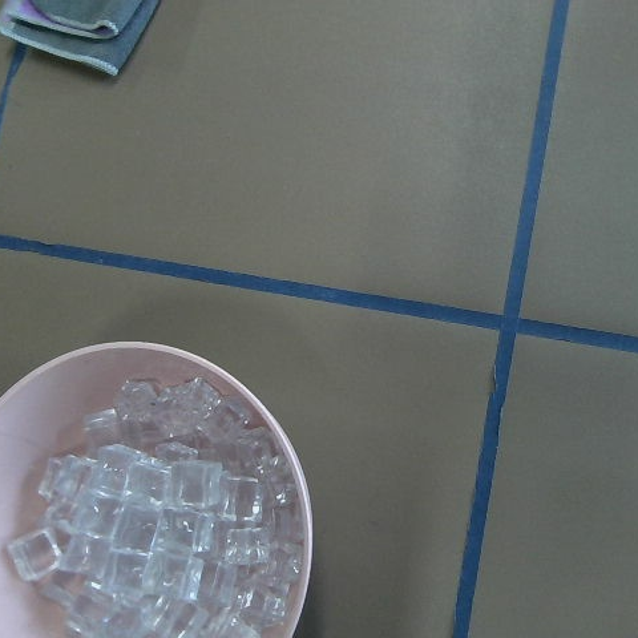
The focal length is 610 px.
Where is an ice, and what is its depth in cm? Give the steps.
Location: (36, 552)
Opposite edges: (15, 564), (57, 544)
Size in pixels = sqrt((57 - 15)**2 + (564 - 544)**2) = 47 px
True size ~ 2.7 cm
Distance from the camera = focal length * true size / size in pixels = 610 * 2.7 / 47 = 35.0 cm
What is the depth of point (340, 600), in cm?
38.4
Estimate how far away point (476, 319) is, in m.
0.402
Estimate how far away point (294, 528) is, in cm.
34.5
